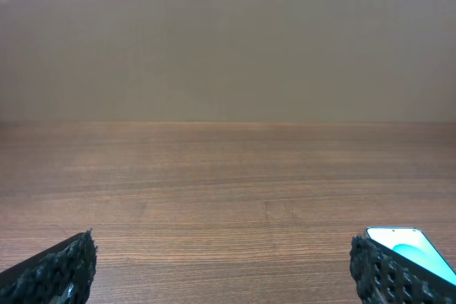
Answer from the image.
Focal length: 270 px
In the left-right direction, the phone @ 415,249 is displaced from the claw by 8 inches to the right.
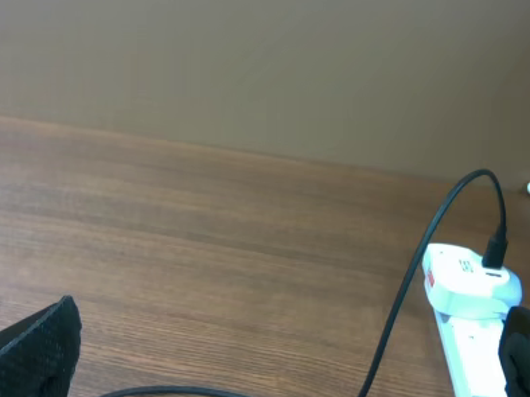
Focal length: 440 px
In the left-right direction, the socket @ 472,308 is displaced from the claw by 5 inches to the right.
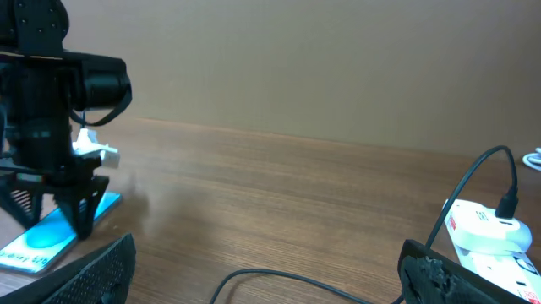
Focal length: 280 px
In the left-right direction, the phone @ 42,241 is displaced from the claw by 11 inches to the left.
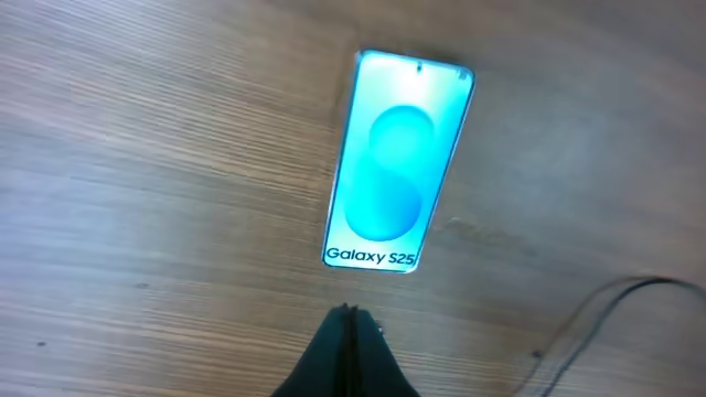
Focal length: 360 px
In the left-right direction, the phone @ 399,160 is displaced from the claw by 1 inch to the right.
